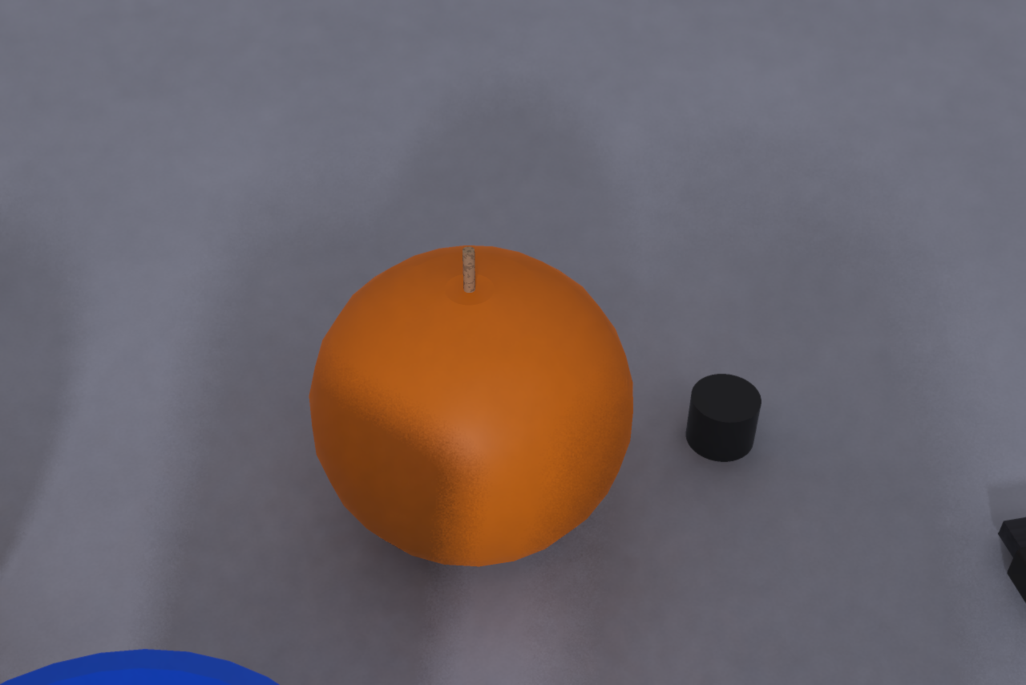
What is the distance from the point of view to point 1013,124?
42.9 cm

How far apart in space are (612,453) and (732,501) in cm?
5.4

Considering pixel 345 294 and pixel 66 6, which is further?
pixel 66 6

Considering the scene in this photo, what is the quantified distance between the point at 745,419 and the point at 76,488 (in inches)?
6.54

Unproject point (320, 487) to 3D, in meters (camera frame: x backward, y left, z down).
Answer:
(-0.302, 0.048, 0.036)

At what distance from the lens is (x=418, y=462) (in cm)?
24.3

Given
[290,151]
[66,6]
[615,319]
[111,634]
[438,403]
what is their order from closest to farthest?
[438,403], [111,634], [615,319], [290,151], [66,6]

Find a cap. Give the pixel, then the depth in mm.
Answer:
(723, 417), 300 mm

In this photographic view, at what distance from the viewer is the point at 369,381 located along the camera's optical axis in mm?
248

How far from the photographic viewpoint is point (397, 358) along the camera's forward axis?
24.6 cm

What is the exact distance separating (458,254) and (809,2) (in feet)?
0.964

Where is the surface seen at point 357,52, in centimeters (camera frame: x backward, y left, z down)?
(-46.6, 6.0, -11.1)

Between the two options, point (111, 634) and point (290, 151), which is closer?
point (111, 634)

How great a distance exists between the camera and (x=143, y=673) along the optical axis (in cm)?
16.3

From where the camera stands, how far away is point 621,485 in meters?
0.303

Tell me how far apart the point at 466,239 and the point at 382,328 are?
0.429 ft

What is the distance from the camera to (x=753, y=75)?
17.87 inches

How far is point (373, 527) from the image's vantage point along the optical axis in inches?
10.32
